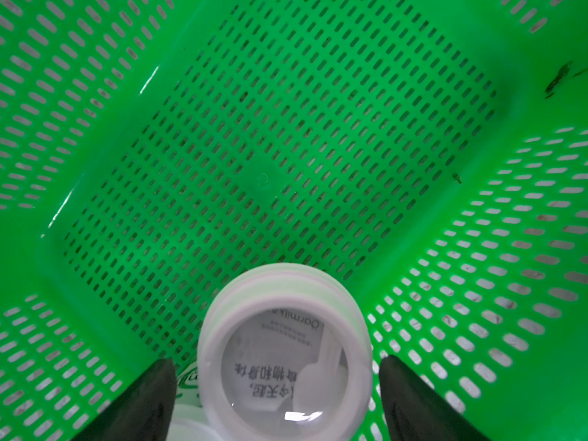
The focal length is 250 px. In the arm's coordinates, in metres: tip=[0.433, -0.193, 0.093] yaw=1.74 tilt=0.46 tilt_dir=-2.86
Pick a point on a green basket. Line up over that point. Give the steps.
Green basket: at (399, 144)
Spot straight below the gripper: (277, 366)
Offset right in the picture: about 0.074 m
Offset up in the picture: about 0.100 m
Picture right, in the arm's axes = (cos(yaw), sin(yaw)) = (cos(1.74), sin(1.74)) = (-0.168, 0.986)
Picture up, in the arm's axes = (-sin(yaw), cos(yaw)) = (-0.986, -0.168)
Move = offset right * picture right + offset up * picture up = 0.074 * (-0.168, 0.986) + 0.100 * (-0.986, -0.168) = (-0.111, 0.056) m
Target = tip + move = (0.433, -0.193) + (-0.111, 0.056) = (0.322, -0.137) m
Distance to move = sqrt((-0.111)^2 + 0.056^2) = 0.124 m
Lined up before moving (within 0.02 m)? 0.124 >= 0.02, so no
